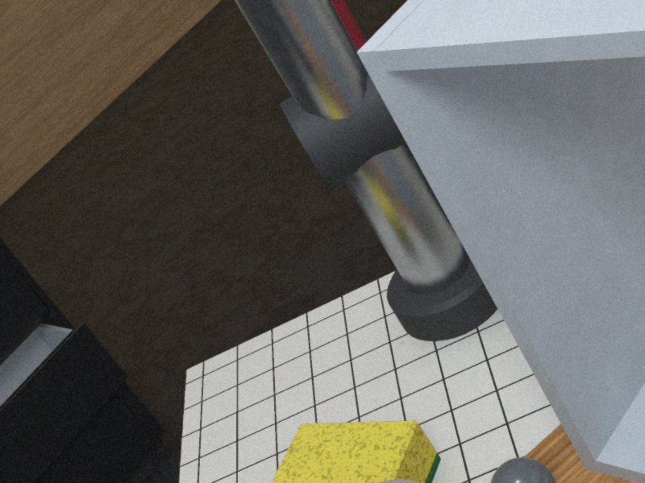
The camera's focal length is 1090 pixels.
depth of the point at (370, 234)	2.224 meters.
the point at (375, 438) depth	0.725 meters.
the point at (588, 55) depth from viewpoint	0.428 meters.
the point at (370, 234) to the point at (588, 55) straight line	1.797 meters.
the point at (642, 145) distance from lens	0.661 meters.
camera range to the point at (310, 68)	0.711 meters.
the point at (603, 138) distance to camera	0.635 meters.
